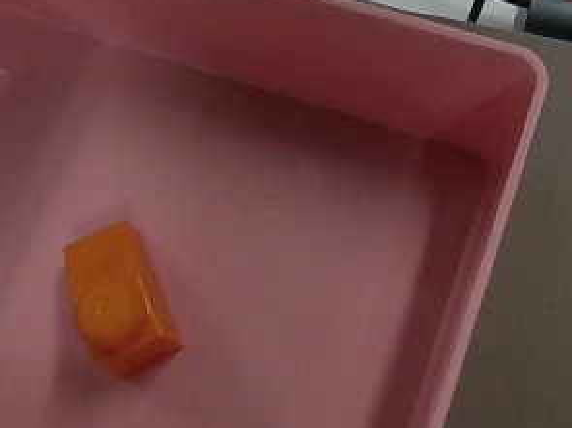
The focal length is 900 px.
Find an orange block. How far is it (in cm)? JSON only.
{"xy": [121, 318], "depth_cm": 35.9}
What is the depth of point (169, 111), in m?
0.450
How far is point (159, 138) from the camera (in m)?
0.445
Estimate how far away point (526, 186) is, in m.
0.433
